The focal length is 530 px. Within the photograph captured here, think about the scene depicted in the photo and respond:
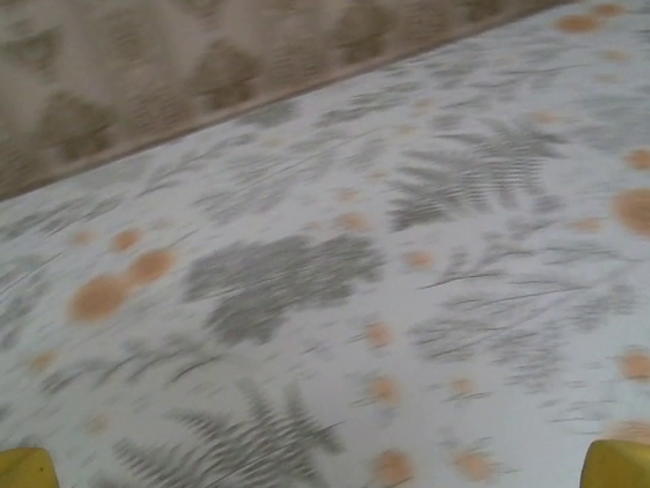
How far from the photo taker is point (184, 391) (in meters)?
0.291

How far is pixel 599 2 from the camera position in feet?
1.821

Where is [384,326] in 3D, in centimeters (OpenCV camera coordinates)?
(3.5, 4.8, 30.7)

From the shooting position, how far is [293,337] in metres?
0.308

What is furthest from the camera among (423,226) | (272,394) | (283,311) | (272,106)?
(272,106)

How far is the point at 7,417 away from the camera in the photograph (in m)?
0.292

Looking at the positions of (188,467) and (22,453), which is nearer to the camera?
(22,453)

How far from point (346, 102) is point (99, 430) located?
1.107ft

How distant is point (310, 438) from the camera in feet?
0.865

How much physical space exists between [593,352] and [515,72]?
29.2 cm

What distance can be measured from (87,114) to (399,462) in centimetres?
39.2

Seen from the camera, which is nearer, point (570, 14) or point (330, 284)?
point (330, 284)

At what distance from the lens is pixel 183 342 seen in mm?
315

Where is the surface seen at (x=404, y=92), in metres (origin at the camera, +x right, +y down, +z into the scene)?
(0.071, -0.135, 0.481)

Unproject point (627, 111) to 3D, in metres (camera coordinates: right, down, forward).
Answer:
(0.236, -0.103, 0.422)

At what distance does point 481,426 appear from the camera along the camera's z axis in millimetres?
258

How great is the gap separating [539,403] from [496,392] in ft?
0.069

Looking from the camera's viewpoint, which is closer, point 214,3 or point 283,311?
point 283,311

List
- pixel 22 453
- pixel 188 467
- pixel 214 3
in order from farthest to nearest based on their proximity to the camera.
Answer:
pixel 214 3, pixel 188 467, pixel 22 453

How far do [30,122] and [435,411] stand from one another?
1.328ft

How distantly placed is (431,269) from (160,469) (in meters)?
0.195

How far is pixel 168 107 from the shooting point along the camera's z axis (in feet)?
1.607

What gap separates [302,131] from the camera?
456 mm
